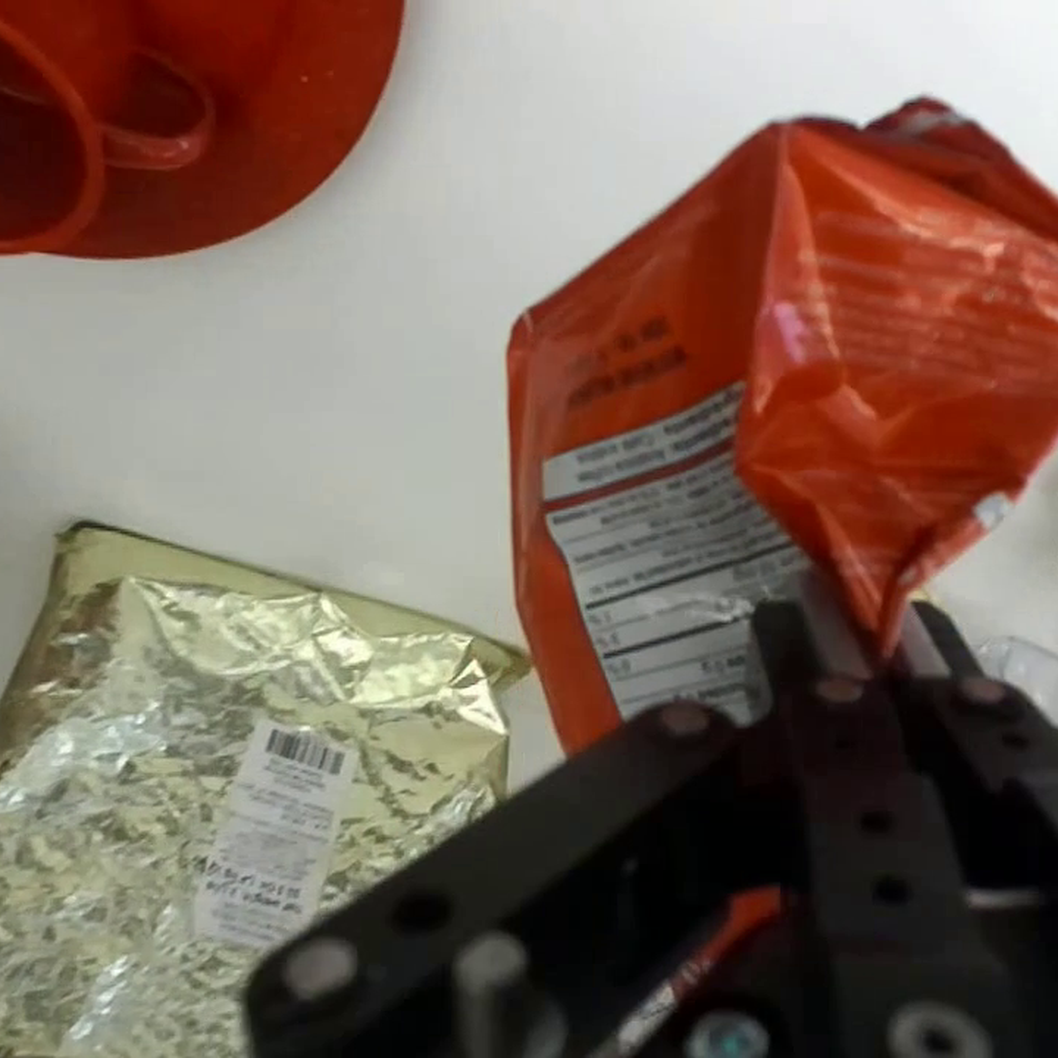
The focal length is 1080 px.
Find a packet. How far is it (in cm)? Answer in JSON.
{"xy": [805, 372], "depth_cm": 13.4}
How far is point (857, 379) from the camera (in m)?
0.135
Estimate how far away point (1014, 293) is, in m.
0.134
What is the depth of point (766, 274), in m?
0.133
